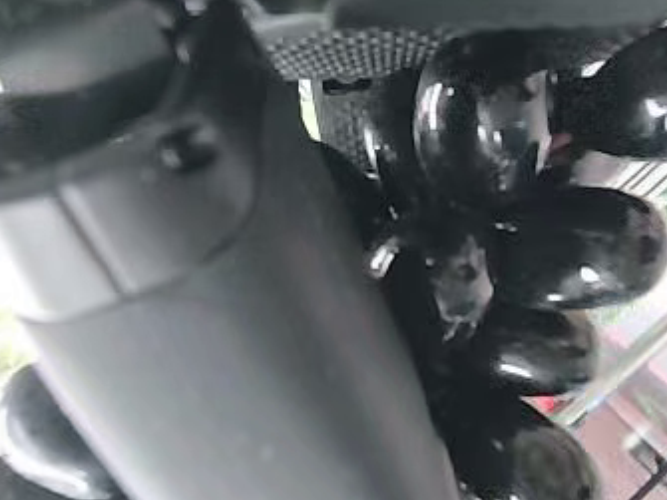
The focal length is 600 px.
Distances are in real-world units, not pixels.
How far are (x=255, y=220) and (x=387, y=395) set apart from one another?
0.089 ft

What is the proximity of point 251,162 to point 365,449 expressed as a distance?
0.112ft

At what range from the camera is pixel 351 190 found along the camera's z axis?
0.10 m

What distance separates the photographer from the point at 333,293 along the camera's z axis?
64 millimetres

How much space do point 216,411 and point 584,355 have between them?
65 mm

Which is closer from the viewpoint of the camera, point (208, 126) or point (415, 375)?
point (208, 126)

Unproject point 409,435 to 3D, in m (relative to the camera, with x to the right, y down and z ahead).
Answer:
(0.009, 0.022, 0.072)

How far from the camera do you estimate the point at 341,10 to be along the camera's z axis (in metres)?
0.06

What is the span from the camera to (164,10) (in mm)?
52

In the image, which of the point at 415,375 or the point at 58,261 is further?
the point at 415,375

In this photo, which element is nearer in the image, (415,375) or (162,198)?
(162,198)

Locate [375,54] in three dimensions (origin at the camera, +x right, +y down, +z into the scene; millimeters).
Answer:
(6, -27, 81)

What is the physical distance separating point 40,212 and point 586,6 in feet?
0.18

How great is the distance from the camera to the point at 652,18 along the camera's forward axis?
62 millimetres

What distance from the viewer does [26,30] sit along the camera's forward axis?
0.05 metres

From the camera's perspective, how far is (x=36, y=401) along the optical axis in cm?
9.9

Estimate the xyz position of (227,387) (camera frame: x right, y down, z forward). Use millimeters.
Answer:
(-10, 14, 60)

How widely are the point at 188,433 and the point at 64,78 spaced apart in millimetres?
36

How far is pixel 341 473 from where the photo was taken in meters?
0.07

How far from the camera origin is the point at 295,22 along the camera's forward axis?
65mm

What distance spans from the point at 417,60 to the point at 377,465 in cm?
5.4
